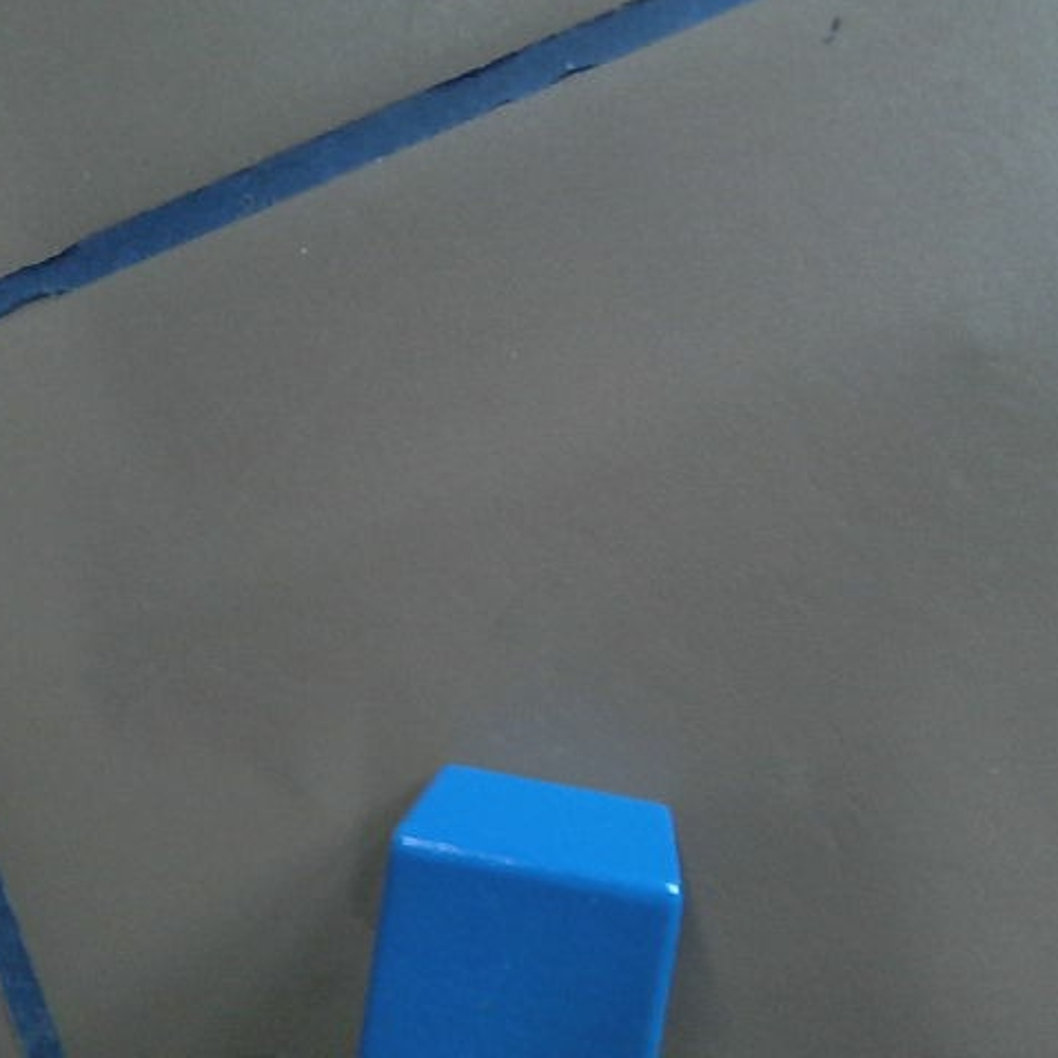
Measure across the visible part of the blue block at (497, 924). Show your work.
Real span ≈ 5.0 cm
Endpoints: (384, 907), (674, 951)
Span in pixels = √((674 − 384)² + (951 − 907)²) = 293 px
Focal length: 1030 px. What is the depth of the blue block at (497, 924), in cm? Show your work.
Depth = focal length × real span ÷ span in pixels = 1030 × 5.0 ÷ 293 = 17.6 cm
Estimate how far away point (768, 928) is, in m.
0.219
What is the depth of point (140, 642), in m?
0.233
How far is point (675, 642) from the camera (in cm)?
21.9
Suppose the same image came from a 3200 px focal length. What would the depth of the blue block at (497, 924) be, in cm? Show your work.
Depth = focal length × real span ÷ span in pixels = 3200 × 5.0 ÷ 293 = 54.6 cm
